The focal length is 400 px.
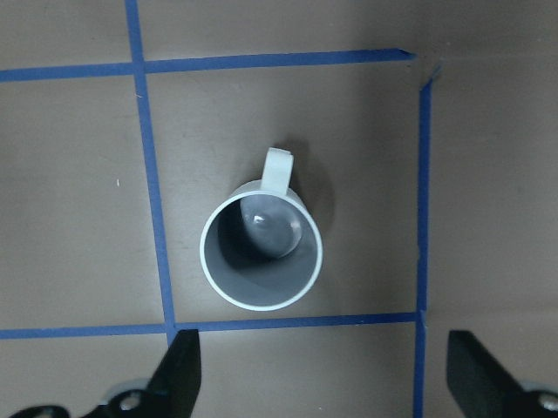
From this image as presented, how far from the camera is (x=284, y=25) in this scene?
32.4 cm

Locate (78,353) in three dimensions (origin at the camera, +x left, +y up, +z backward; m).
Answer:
(0.192, -0.138, -0.379)

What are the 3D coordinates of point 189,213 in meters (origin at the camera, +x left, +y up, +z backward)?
(0.082, -0.005, -0.354)

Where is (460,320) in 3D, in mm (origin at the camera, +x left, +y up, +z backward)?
(-169, -107, -382)

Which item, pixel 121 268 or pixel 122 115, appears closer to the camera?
pixel 122 115

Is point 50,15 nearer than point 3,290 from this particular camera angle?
Yes

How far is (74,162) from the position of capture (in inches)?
13.46

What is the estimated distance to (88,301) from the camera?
0.369m

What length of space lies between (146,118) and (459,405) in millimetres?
300

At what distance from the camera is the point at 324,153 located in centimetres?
34.6

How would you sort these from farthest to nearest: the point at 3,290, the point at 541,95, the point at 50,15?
1. the point at 3,290
2. the point at 541,95
3. the point at 50,15

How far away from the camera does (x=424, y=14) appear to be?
0.324 m

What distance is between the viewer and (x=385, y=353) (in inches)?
15.27

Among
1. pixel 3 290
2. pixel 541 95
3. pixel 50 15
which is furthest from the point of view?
pixel 3 290

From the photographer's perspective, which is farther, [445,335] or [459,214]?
[445,335]

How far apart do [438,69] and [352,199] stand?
0.423 ft

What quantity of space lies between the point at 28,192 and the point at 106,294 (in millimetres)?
112

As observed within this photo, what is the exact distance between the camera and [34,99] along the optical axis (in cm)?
33.0

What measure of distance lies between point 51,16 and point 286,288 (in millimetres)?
282

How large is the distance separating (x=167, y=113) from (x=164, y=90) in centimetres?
1.9

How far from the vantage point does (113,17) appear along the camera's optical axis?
0.319 meters

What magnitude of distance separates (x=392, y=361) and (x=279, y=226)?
6.87 inches

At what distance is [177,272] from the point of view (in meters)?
0.365
